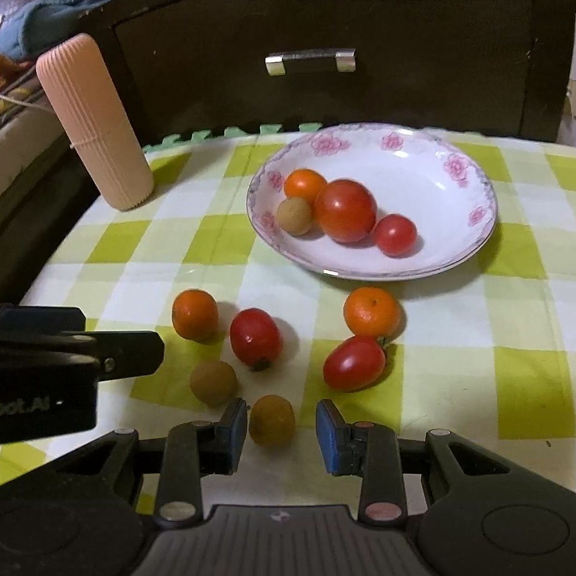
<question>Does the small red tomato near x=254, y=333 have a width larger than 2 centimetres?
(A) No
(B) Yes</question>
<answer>B</answer>
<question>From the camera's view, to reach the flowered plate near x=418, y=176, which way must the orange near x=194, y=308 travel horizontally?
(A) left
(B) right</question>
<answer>B</answer>
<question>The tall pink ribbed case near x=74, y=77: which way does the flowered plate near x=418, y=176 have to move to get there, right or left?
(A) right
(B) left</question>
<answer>B</answer>
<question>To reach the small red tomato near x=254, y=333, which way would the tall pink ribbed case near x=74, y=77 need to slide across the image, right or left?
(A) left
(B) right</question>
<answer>B</answer>
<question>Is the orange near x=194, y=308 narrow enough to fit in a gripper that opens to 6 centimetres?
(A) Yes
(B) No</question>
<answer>A</answer>
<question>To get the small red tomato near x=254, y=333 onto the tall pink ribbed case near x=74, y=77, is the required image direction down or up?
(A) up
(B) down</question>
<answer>A</answer>
